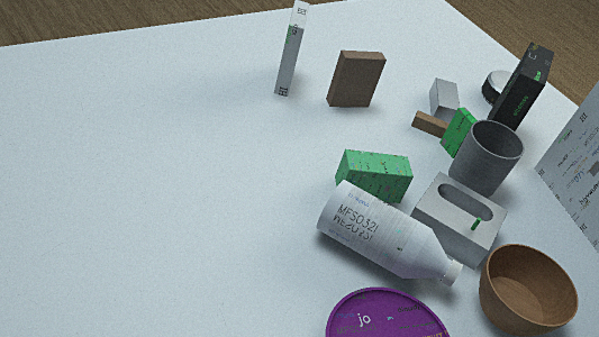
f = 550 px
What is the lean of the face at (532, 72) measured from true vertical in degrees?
89
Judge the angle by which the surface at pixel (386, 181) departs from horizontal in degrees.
90
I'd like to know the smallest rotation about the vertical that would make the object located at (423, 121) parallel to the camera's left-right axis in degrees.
20
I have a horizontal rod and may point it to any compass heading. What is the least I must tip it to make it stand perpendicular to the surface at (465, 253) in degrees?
0
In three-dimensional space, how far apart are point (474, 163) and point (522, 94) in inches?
5
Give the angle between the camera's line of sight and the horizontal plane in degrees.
42
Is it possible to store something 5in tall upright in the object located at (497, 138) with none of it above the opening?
No
